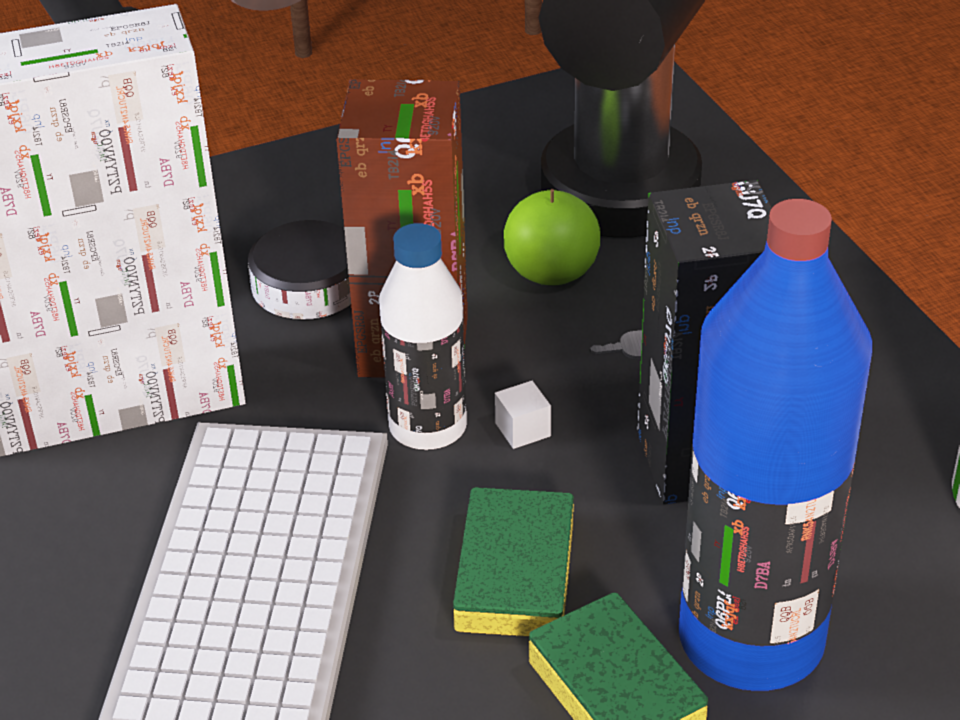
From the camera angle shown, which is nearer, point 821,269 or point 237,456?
point 821,269

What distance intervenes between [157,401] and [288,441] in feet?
0.330

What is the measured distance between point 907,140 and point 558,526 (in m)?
1.732

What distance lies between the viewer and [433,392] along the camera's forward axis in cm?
117.5

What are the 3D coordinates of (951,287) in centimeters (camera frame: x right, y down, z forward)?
(63.8, -9.8, 241.6)

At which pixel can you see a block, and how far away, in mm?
(523, 414), 1191 mm

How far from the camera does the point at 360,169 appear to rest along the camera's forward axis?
1148 mm

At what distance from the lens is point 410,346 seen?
3.772 ft

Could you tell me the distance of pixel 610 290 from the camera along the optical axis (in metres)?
1.333

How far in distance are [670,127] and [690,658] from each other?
52.0 cm

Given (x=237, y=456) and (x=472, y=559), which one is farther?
(x=237, y=456)

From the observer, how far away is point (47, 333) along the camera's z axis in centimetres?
115.9

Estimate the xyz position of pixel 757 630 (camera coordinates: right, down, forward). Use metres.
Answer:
(0.157, 0.153, 1.012)

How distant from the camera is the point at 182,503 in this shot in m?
1.155

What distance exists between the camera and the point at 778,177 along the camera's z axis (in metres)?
1.438

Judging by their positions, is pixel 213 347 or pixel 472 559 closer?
pixel 472 559

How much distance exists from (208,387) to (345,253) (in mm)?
159

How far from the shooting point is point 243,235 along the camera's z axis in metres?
1.396
